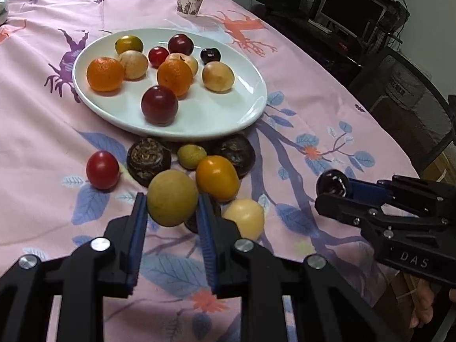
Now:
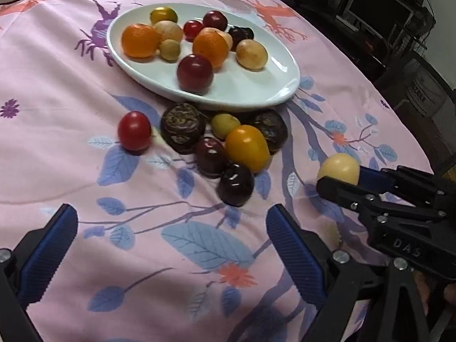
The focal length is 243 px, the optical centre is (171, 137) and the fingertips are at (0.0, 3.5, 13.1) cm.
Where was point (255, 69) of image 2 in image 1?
[222, 92]
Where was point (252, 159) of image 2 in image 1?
[221, 190]
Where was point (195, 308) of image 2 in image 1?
[170, 334]
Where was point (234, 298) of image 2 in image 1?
[204, 323]
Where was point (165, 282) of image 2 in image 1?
[139, 312]
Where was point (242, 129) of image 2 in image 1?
[211, 161]
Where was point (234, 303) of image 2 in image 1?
[205, 328]
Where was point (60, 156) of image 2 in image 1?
[35, 197]
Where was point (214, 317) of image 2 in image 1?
[189, 341]
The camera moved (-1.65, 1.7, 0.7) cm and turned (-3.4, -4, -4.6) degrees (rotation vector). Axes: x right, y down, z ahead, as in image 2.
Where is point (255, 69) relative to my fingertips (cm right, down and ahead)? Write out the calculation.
In image 1: (222, 92)
Lens distortion: too large to triangulate
Depth ≈ 31.0 cm
Right of the camera ≈ 11.5 cm
Down from the camera ≈ -9.3 cm
From the fingertips = (right, down, depth) - fingertips = (11.5, -9.3, 31.0) - (0.0, 3.5, 13.1) = (11.5, -12.8, 17.9) cm
If I closed now, would that point be between the fingertips? no
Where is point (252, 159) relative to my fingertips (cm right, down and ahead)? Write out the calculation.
In image 1: (221, 190)
Lens distortion: small
With the camera's turn undone = (221, 190) rotated by (3.4, 4, 4.6) degrees = (234, 180)
Disparity in y = 180 - 159 = 21 px
Pixels from centre = 180 - 137 = 43 px
Depth = (focal length · move down - pixels from centre · move ahead) / disparity = (243 · 1.7 - 43 · 0.7) / 21 = (413.1 - 30.1) / 21 = 383 / 21 = 18.2 cm
Right of the camera ≈ 6.3 cm
Down from the camera ≈ 1.7 cm
From the fingertips = (right, down, depth) - fingertips = (6.3, 1.7, 18.2) - (0.0, 3.5, 13.1) = (6.3, -1.8, 5.1) cm
If I closed now, would that point be between the fingertips? no
